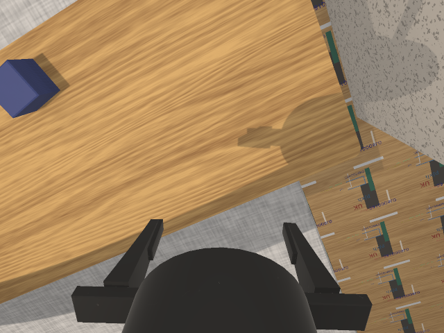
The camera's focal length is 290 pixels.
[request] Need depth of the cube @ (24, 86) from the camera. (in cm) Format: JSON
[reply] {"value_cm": 23.8}
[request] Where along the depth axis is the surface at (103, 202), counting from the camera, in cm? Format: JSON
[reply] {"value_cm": 31.5}
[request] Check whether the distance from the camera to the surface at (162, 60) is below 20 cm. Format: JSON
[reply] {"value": false}
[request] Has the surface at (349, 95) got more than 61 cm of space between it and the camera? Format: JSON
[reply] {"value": true}
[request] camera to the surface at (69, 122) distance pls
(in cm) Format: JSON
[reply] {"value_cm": 28.3}
